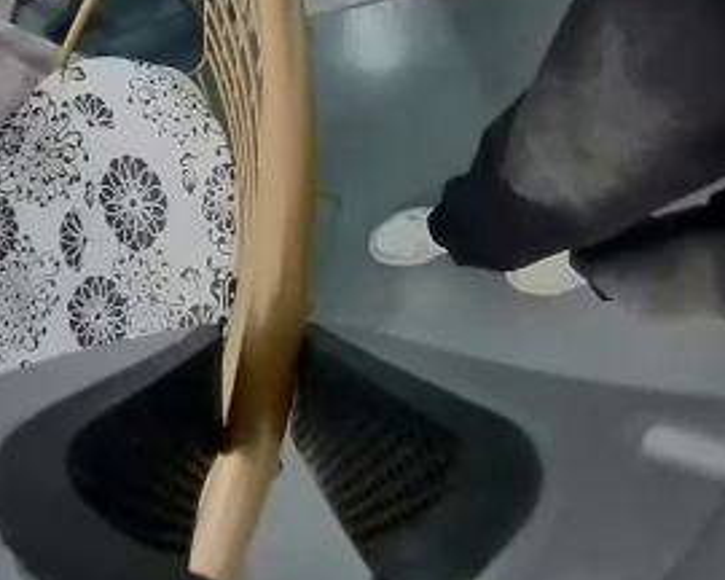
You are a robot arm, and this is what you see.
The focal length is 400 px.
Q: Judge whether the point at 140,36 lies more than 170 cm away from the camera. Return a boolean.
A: false
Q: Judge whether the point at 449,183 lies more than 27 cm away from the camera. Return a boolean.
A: true
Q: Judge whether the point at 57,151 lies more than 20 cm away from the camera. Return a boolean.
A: true
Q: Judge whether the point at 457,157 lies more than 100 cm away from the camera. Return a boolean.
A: false
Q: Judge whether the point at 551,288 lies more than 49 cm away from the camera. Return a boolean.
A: true
